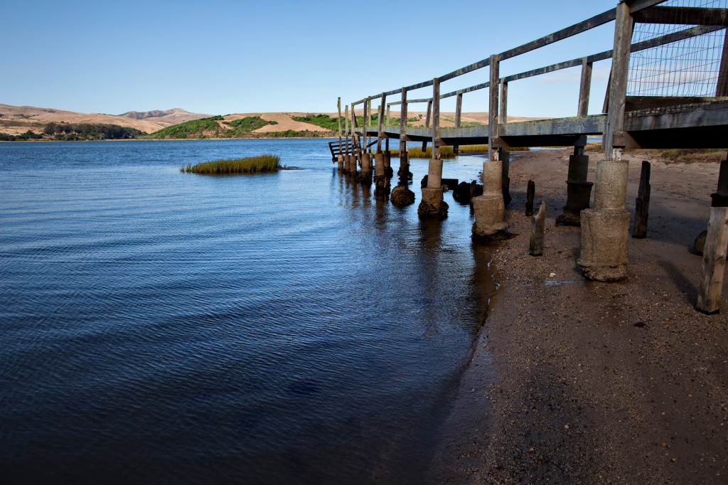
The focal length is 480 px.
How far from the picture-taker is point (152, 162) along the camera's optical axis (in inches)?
1860

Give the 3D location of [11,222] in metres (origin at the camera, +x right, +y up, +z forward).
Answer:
(-10.06, 0.58, 13.73)

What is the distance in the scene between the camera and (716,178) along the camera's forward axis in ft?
51.7

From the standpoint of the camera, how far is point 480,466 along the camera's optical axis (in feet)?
11.3

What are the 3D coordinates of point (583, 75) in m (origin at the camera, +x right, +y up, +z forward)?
(4.13, 3.15, 9.05)

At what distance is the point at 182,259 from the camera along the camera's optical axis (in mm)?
9672

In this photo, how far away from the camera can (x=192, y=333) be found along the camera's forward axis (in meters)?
6.06

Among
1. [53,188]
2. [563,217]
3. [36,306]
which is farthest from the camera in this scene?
[53,188]

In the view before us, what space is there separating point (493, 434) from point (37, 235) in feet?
40.2

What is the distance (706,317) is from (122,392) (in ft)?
19.8

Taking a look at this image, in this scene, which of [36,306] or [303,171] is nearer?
[36,306]

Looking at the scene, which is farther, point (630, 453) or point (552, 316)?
point (552, 316)

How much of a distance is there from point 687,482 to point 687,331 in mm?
2248

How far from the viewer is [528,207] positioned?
12.7 metres

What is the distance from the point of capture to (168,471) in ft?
11.9

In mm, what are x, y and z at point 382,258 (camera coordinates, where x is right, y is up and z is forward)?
(365, -322, 9688)

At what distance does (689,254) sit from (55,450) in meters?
8.19

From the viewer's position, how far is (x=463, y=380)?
474 cm

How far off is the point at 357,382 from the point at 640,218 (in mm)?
6456

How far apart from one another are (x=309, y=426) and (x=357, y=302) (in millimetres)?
3080

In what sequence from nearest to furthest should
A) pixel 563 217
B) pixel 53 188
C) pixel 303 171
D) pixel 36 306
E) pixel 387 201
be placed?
pixel 36 306 < pixel 563 217 < pixel 387 201 < pixel 53 188 < pixel 303 171

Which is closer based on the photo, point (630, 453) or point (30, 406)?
point (630, 453)

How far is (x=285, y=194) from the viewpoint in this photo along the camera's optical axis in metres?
22.0
